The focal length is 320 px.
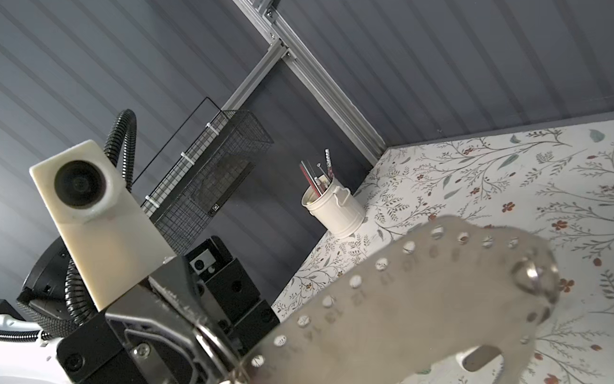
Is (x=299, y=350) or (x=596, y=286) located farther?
(x=596, y=286)

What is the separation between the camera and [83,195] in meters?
0.142

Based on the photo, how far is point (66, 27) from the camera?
62.9cm

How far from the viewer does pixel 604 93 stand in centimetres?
51.6

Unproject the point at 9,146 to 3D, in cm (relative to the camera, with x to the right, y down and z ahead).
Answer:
(-61.2, -9.0, 58.3)

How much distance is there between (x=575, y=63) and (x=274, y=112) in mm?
557

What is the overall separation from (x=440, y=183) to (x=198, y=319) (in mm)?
614

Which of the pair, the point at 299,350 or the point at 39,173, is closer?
the point at 299,350

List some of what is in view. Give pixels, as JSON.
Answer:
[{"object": "keyring", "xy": [412, 318]}]

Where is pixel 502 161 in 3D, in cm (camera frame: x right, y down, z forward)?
(30.8, -4.3, 57.4)

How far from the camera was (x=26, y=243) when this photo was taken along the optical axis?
0.596m

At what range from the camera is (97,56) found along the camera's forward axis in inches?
25.77

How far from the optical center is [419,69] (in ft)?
2.208

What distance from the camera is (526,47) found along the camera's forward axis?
528 millimetres

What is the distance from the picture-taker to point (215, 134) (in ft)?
2.457

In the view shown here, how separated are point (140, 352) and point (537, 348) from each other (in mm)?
389

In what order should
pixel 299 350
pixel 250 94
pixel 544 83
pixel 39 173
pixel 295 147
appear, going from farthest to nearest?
1. pixel 295 147
2. pixel 250 94
3. pixel 544 83
4. pixel 39 173
5. pixel 299 350

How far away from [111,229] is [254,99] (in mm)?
703
